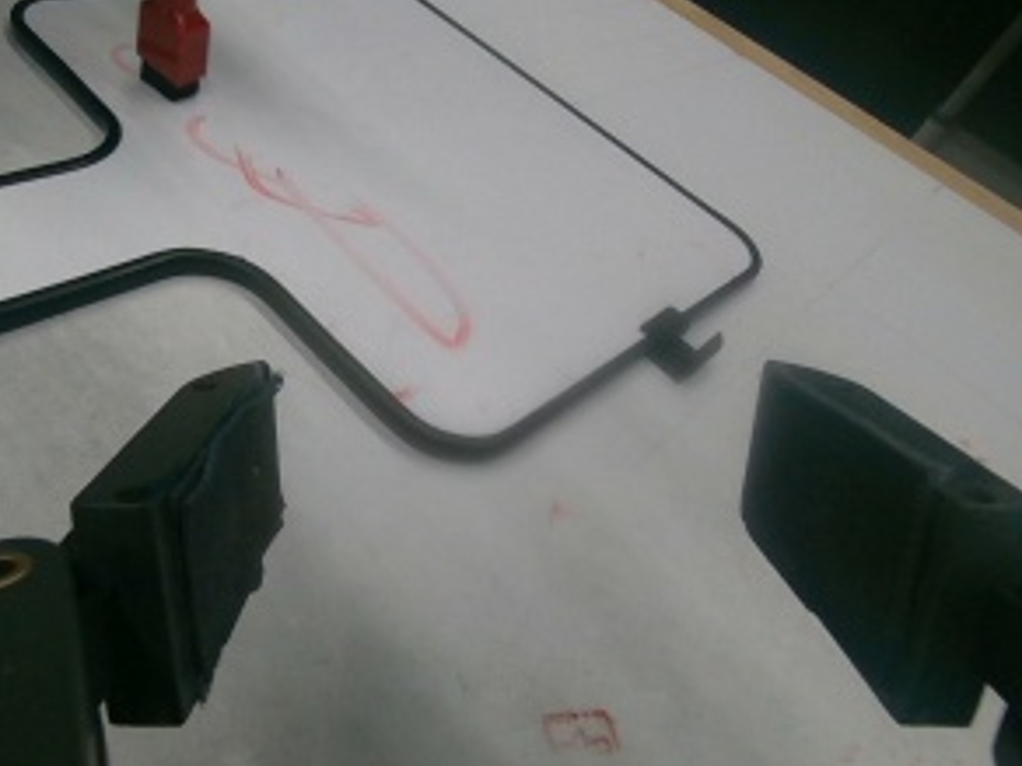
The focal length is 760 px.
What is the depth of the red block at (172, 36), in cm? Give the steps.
Real span ≈ 1.9 cm
Edges: (138, 36), (208, 36)
Span in the image = 208 - 138 = 70 px
Depth = focal length · real span / span in the image = 760 · 1.9 / 70 = 20.6 cm
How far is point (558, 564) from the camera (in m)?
0.155
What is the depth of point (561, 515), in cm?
16.3
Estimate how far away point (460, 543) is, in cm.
15.1
